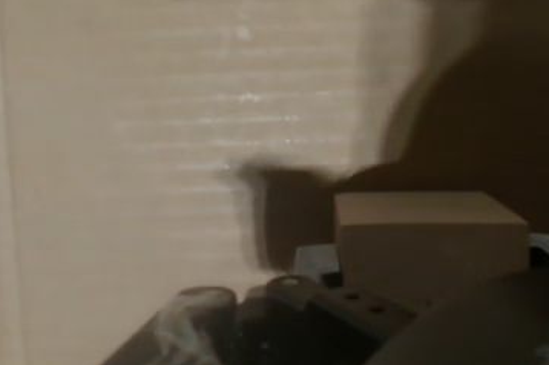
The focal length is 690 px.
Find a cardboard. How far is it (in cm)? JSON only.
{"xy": [425, 243], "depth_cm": 16.6}
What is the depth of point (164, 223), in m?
0.244
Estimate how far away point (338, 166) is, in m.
0.241
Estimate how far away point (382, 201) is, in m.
0.203
